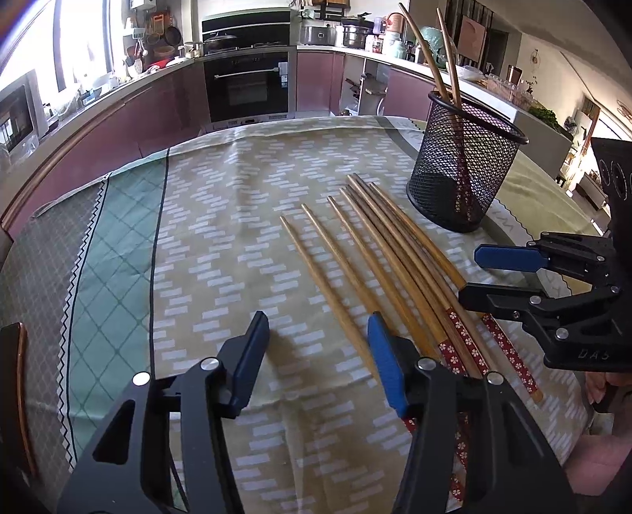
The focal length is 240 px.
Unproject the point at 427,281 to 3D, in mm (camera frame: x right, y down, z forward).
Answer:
(71, 16, 145)

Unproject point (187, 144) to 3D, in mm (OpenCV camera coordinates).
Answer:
(-147, -125, 226)

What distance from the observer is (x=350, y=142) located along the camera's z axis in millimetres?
260

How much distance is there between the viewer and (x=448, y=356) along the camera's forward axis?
11.1 cm

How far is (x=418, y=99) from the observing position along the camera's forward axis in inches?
34.45

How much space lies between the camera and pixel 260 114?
1980 mm

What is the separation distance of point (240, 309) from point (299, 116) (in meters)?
2.404

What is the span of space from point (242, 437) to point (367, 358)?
0.243 feet

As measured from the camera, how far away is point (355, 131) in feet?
0.886

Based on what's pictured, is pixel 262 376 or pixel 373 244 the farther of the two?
pixel 373 244

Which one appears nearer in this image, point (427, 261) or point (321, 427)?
point (321, 427)

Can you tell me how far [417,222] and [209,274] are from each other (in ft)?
0.519

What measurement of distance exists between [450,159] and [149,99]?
128.5 centimetres

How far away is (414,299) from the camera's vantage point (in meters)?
0.135

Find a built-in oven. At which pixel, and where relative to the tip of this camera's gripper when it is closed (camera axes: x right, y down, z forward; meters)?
(247, 85), offset (-0.622, -1.549, 1.581)

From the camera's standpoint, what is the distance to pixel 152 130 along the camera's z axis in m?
0.865

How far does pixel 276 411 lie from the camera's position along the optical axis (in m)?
0.096

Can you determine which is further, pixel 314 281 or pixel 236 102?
pixel 236 102

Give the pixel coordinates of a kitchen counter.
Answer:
[119, 83]
